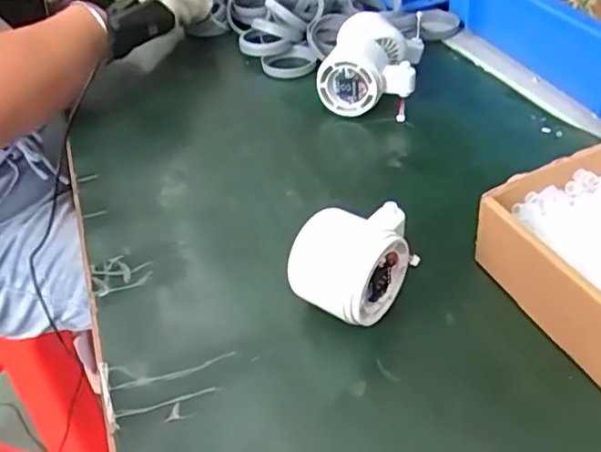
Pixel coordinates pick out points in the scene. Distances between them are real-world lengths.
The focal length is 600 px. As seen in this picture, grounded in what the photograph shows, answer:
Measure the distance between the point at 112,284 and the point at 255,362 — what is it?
0.399 feet

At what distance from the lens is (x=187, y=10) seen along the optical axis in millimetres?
664

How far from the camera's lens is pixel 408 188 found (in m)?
0.466

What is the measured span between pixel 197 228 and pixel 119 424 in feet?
0.557

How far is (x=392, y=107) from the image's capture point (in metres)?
0.549

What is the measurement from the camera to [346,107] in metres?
0.552

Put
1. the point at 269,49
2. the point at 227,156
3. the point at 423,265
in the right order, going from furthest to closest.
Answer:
1. the point at 269,49
2. the point at 227,156
3. the point at 423,265

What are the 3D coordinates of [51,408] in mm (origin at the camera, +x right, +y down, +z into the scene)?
(-350, 257, 850)

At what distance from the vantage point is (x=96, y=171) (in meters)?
0.515

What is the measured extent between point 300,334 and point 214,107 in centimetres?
33.7

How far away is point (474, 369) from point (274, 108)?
33.9cm

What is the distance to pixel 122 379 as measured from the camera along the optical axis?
0.338 m

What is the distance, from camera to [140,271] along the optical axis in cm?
41.0

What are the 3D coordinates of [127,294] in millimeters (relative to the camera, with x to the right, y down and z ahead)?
(-113, 45, 396)

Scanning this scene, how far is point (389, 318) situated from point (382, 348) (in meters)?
0.023

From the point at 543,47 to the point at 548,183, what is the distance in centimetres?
31.5

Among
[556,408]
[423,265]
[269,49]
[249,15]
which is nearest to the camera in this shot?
[556,408]

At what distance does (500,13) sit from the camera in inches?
24.98

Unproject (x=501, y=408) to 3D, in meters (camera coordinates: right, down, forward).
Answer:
(0.107, 0.097, 0.321)

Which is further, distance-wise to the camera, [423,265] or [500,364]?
[423,265]

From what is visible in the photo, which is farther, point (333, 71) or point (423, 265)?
point (333, 71)

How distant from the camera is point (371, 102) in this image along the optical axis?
54.7 cm

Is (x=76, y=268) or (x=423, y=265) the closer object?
(x=423, y=265)
